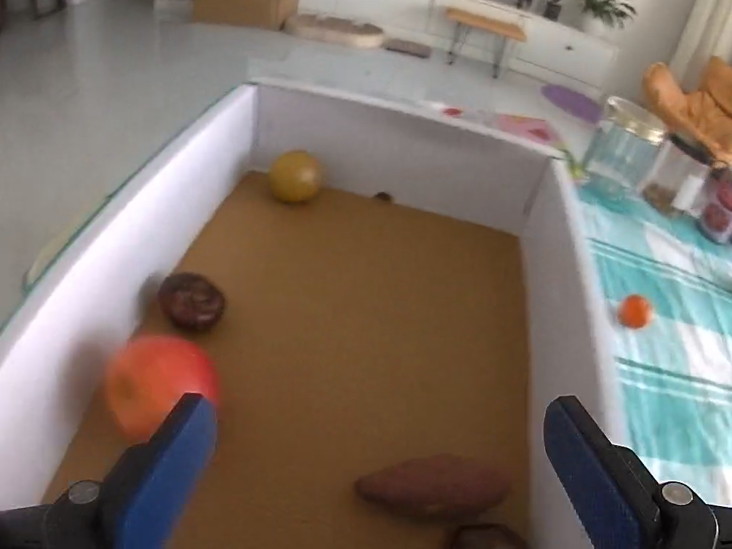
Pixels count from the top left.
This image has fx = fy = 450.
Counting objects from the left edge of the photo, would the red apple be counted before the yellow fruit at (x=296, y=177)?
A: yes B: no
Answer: A: yes
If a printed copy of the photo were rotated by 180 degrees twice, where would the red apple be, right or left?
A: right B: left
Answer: B: left
